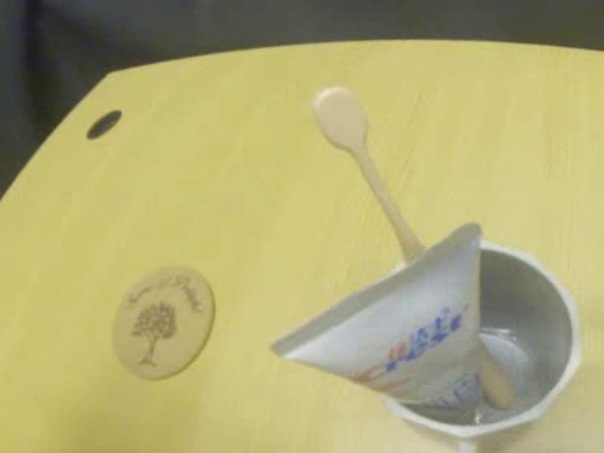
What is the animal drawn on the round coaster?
The drawing on the coaster is a tree, not an animal.

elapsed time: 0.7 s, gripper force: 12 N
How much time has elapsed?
The elapsed time is 0.7 s.

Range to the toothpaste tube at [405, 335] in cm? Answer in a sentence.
I'd say 9.5 cm.

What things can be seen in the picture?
Table, round coaster, wooden spoon, cup, toothpaste tube

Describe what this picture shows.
A pale cup holding a wooden spoon and a white tube with printed lettering stands on a yellow wood-look table, with a round decorated coaster to its left.

